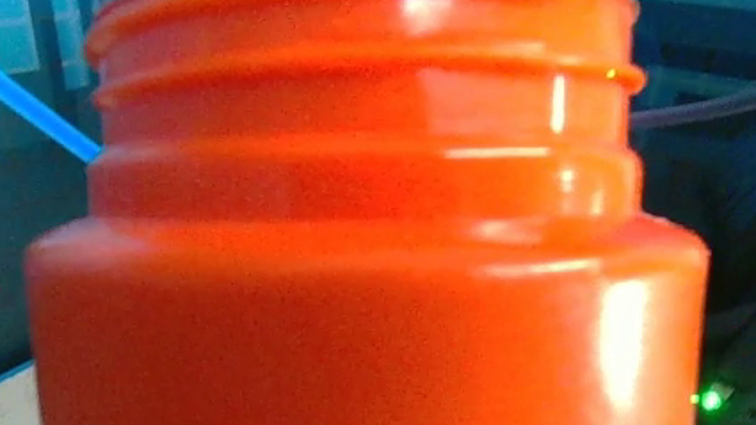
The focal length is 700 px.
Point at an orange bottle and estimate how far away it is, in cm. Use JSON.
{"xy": [367, 315], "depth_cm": 4.4}
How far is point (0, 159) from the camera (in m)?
0.538
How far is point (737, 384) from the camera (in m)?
0.219
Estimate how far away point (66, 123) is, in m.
0.574
